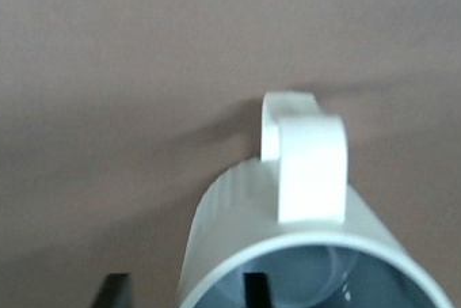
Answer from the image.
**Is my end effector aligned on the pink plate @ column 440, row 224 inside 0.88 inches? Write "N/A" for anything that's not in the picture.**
N/A

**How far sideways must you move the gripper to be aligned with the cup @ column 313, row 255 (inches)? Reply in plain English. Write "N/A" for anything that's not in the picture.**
Approximately 1.9 inches to the right.

